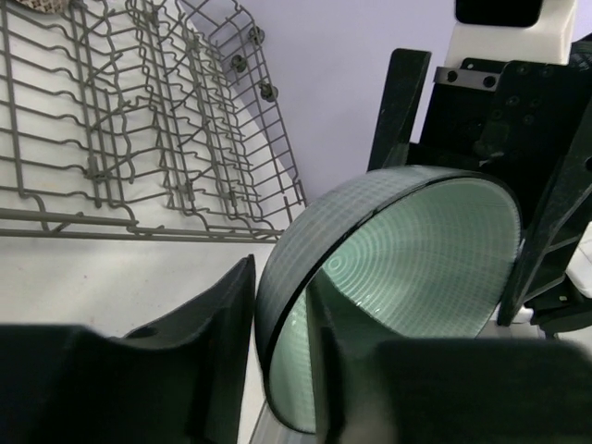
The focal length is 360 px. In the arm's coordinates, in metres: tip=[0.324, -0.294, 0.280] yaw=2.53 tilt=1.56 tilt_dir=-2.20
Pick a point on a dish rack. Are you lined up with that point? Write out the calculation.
Dish rack: at (142, 129)
Going straight down, the gripper lands at: (10, 374)
Error right in the picture ≈ 0.005 m
Error up in the picture ≈ 0.281 m
Picture right, in the arm's axes = (cos(yaw), sin(yaw)) = (cos(2.53), sin(2.53)) = (-0.819, 0.574)
Picture up, in the arm's axes = (-sin(yaw), cos(yaw)) = (-0.574, -0.819)
Move = error right × picture right + error up × picture up = 0.005 × (-0.819, 0.574) + 0.281 × (-0.574, -0.819) = (-0.165, -0.227) m
Target = tip + move = (0.324, -0.294) + (-0.165, -0.227) = (0.159, -0.521) m
Distance to move = √((-0.165)² + (-0.227)²) = 0.281 m
Lined up (within 0.02 m)? 0.281 ≥ 0.02, so no
